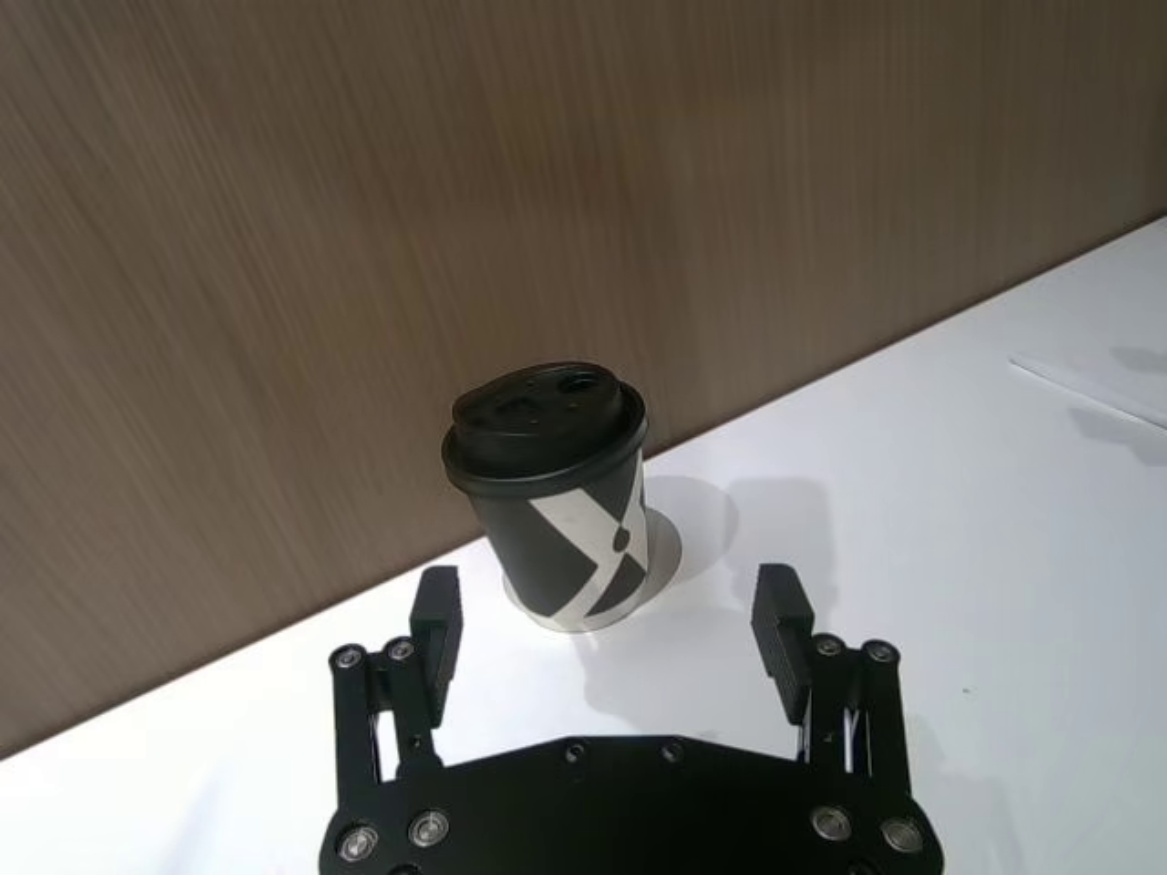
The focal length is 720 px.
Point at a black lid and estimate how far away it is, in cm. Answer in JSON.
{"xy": [540, 429], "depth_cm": 27.2}
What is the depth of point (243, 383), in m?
0.323
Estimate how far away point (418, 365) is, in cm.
35.4
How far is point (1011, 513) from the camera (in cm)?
32.4
